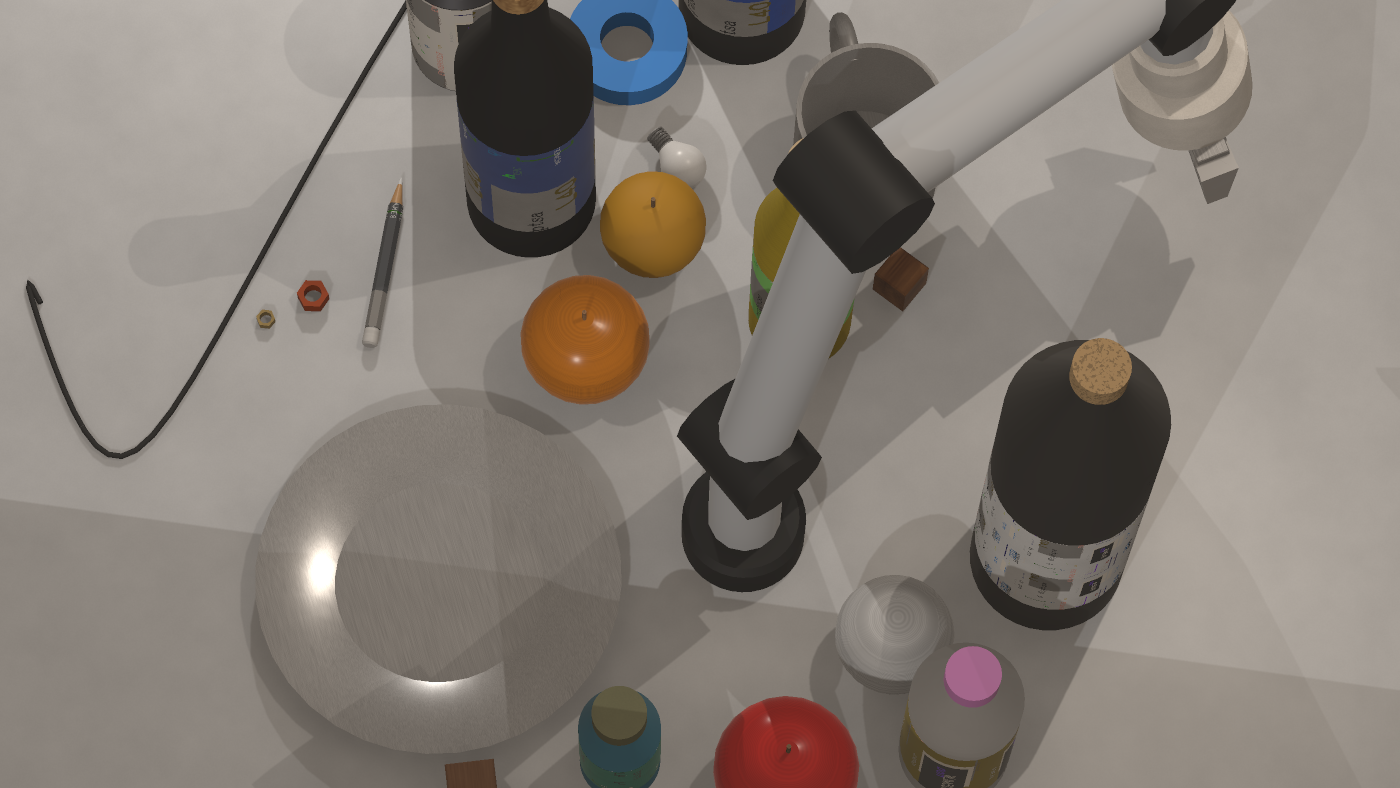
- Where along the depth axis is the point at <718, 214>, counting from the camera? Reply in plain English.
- Around 2.51 metres.
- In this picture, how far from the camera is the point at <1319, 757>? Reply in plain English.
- I'd say 2.40 metres.
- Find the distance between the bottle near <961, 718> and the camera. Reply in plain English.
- The camera is 2.28 metres from the bottle near <961, 718>.
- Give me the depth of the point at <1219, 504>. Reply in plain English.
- Depth: 2.45 metres.
